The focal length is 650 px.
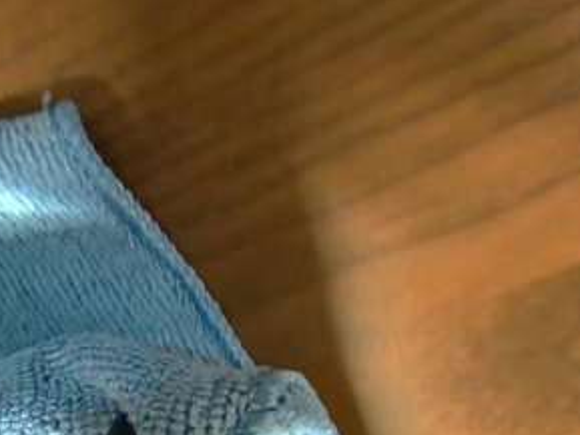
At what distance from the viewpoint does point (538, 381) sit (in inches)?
5.68

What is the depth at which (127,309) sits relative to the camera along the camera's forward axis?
0.125 m

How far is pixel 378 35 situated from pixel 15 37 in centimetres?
6.5

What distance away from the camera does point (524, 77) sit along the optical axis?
4.91 inches

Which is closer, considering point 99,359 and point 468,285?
point 99,359

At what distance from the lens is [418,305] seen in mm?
136

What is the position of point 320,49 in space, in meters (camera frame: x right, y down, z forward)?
(0.005, -0.030, 0.119)

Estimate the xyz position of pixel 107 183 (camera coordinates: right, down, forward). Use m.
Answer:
(-0.034, -0.006, 0.117)

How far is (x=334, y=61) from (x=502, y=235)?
0.047 metres

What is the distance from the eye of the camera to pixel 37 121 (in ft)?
0.373

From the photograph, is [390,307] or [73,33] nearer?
[73,33]

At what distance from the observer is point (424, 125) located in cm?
12.5

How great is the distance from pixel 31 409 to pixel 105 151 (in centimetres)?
5.0

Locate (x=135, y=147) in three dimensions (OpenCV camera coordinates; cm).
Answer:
(-2.9, -1.3, 12.1)

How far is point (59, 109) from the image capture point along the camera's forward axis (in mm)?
114

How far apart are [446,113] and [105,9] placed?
0.064 m

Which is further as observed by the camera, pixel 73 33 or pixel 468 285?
pixel 468 285

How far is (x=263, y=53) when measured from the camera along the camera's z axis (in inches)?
4.65

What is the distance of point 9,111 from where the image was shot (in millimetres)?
116

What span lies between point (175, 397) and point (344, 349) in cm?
5.1

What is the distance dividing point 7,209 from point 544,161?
10.0cm
